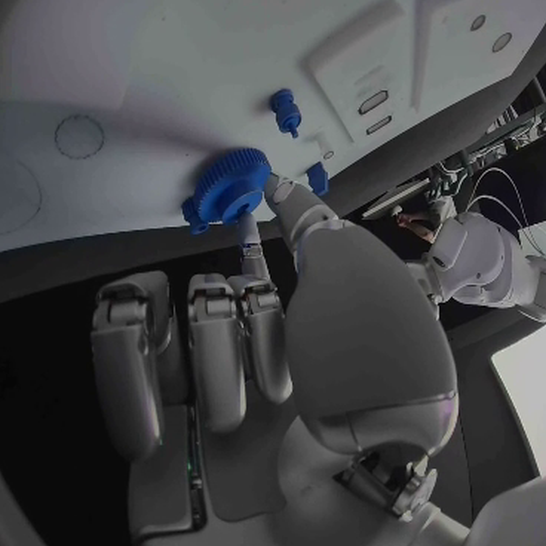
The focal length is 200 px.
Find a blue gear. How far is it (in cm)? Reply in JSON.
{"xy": [232, 187], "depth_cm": 12.4}
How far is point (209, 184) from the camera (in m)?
0.12
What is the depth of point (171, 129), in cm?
7.6
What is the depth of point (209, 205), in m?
0.13
